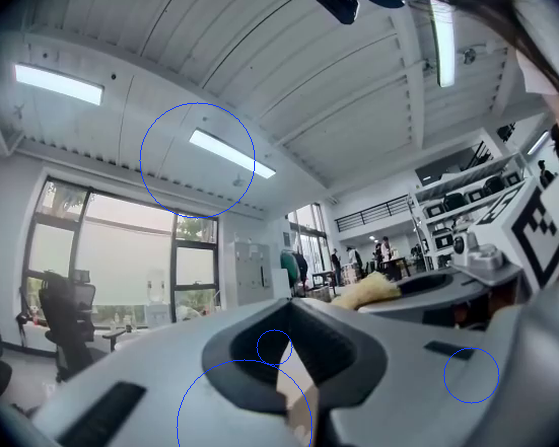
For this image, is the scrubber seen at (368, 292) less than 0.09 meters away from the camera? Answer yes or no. No
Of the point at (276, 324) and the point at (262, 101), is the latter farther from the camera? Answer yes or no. Yes
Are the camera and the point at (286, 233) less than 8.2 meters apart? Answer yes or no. Yes
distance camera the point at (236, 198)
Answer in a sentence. I'd say 3.5 meters.
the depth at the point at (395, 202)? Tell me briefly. About 4.0 meters from the camera.
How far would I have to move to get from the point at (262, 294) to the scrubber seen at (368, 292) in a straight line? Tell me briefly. approx 3.1 meters
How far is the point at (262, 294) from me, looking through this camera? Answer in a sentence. I'd estimate 2.9 meters.
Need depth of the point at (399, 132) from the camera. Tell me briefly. 1.9 meters or so.
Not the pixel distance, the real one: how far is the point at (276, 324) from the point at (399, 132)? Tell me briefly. About 3.1 meters apart.
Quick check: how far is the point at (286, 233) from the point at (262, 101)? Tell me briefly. Best guess: 3.6 meters.
